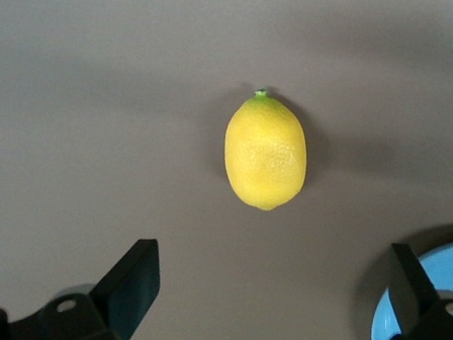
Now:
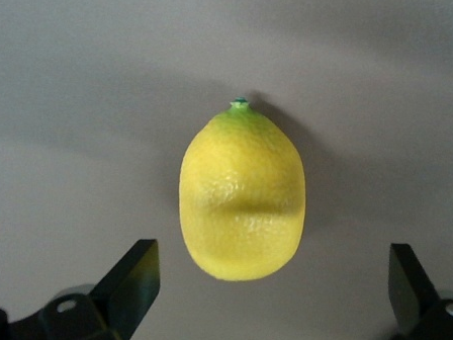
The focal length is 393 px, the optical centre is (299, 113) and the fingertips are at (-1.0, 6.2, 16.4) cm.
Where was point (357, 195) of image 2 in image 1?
[344, 155]
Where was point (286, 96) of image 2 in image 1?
[292, 89]
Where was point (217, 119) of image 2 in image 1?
[248, 101]
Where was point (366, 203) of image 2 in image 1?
[350, 160]
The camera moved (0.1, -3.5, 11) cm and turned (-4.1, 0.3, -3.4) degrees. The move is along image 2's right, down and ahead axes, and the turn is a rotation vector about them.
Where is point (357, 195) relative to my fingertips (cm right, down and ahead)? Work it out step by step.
In image 1: (344, 155)
Lens distortion: small
Corrected for the turn = (344, 155) rotated by (4.1, -0.3, 3.4) degrees = (340, 129)
Parallax in y = 129 - 195 = -66 px
Pixels from centre = 129 - 113 = 16 px
Depth = (focal length * move down - pixels from centre * move ahead) / parallax = (393 * (-3.5) - 16 * 11) / (-66) = (-1375.5 - 176) / (-66) = -1551.5 / (-66) = 23.5 cm
Right of the camera = (x - centre x) * depth / focal length = (357 - 299) * 23.5 / 393 = 3.5 cm
Down from the camera = (y - centre y) * depth / focal length = (195 - 113) * 23.5 / 393 = 4.9 cm
Offset = (right, down, depth) - fingertips = (3.5, 4.9, 23.5) - (-1.0, 6.2, 16.4) = (4.5, -1.3, 7.1) cm
Between the fingers? no
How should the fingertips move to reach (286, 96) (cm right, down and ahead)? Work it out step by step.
In image 1: (292, 89)
Lens distortion: small
Corrected for the turn = (292, 89) rotated by (4.1, -0.3, 3.4) degrees = (292, 60)
Parallax in y = 60 - 96 = -36 px
Pixels from centre = 60 - 113 = -53 px
Depth = (focal length * move down - pixels from centre * move ahead) / parallax = (393 * (-3.5) - (-53) * 11) / (-36) = (-1375.5 - (-583)) / (-36) = -792.5 / (-36) = 22.0 cm
Right of the camera = (x - centre x) * depth / focal length = (286 - 299) * 22.0 / 393 = -0.7 cm
Down from the camera = (y - centre y) * depth / focal length = (96 - 113) * 22.0 / 393 = -1.0 cm
Offset = (right, down, depth) - fingertips = (-0.7, -1.0, 22.0) - (-1.0, 6.2, 16.4) = (0.3, -7.2, 5.6) cm
Between the fingers? no
